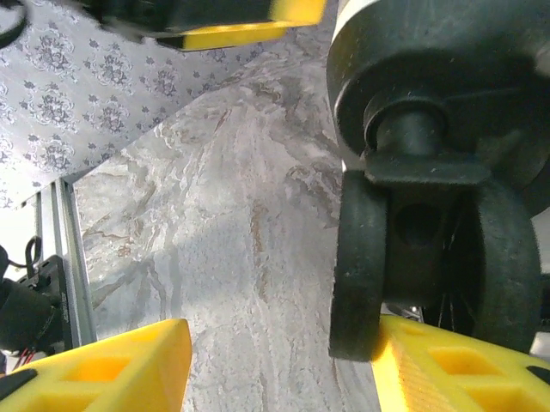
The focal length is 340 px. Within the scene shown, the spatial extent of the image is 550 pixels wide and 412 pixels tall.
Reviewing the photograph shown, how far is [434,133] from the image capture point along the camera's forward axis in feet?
0.32

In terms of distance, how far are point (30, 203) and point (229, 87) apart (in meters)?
0.41

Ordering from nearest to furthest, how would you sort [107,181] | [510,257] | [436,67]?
[510,257], [436,67], [107,181]

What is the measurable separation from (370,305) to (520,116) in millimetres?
72

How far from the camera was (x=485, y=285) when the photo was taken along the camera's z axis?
0.07 m

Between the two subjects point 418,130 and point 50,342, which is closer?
point 418,130

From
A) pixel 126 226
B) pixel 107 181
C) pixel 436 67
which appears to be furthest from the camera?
pixel 107 181

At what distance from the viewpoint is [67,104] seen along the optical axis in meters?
0.55

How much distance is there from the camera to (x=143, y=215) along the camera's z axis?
44.2 centimetres

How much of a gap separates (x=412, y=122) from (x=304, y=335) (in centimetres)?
21.4

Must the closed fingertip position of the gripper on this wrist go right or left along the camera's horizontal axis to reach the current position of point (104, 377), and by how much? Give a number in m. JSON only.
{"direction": "left", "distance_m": 0.038}

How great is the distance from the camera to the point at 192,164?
0.47 meters

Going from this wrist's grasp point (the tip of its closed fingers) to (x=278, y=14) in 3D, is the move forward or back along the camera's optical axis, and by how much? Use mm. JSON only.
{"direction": "forward", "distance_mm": 35}

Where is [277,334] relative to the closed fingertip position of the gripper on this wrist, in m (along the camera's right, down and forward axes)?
(0.000, 0.071, 0.184)

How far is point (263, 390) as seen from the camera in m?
0.25

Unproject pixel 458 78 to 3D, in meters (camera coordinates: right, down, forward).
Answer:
(0.053, -0.037, 0.096)

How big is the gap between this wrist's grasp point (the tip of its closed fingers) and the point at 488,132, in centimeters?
8.7

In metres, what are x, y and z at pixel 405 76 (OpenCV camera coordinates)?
(0.038, -0.039, 0.099)

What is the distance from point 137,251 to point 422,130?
37.9cm

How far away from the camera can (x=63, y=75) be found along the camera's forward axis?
0.53m

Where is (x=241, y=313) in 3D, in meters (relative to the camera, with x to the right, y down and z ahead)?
(-0.031, 0.096, 0.300)

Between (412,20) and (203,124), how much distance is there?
1.531ft

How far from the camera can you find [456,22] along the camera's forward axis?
0.303 feet

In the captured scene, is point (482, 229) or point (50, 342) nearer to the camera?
point (482, 229)

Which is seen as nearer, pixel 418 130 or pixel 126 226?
pixel 418 130

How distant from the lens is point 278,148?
425 millimetres

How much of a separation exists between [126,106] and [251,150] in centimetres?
30.0
